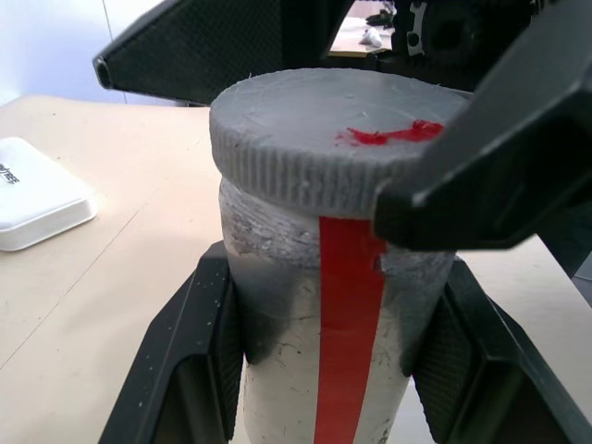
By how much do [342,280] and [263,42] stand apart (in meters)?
0.06

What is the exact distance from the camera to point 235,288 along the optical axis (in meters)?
0.07

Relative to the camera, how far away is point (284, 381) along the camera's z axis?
71 millimetres

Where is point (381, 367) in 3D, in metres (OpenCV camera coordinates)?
(0.015, 0.027, 0.067)

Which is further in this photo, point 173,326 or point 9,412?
point 9,412

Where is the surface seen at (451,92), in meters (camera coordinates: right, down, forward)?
(0.031, -0.026, 0.074)

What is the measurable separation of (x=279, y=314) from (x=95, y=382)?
19.5cm

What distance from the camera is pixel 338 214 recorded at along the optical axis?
0.05m

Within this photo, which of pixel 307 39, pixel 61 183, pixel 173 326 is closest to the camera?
pixel 173 326

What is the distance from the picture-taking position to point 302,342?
63mm

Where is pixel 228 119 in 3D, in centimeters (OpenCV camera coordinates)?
(-1.1, -1.6, 5.8)

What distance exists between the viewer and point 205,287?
0.219ft

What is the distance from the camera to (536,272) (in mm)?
318

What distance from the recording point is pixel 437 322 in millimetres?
67

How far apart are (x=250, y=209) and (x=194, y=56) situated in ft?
0.14

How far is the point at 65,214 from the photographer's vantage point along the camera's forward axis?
309 mm

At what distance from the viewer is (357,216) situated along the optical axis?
0.05m

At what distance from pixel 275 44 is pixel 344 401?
80 millimetres

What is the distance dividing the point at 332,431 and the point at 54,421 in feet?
0.60

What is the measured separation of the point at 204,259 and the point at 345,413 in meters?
0.04

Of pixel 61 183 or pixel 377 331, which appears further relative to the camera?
pixel 61 183

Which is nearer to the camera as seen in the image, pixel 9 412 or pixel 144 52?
pixel 144 52

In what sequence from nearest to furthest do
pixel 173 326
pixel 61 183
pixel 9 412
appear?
1. pixel 173 326
2. pixel 9 412
3. pixel 61 183
